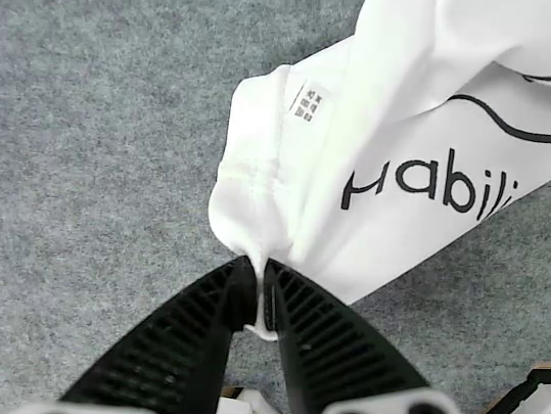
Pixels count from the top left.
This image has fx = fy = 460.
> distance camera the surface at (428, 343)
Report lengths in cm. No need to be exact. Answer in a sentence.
The surface at (428, 343) appears at a camera distance of 27 cm.
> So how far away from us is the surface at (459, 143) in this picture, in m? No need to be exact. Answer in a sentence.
Seen from the camera, the surface at (459, 143) lies at a depth of 0.19 m.
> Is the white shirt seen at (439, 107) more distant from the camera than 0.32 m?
No
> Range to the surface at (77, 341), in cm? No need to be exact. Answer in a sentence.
In this image, the depth of the surface at (77, 341) is roughly 27 cm.
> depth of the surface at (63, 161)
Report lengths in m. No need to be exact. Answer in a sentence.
The surface at (63, 161) lies at roughly 0.23 m from the camera.
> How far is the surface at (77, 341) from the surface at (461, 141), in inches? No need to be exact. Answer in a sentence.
The distance separating the surface at (77, 341) and the surface at (461, 141) is roughly 9 in.
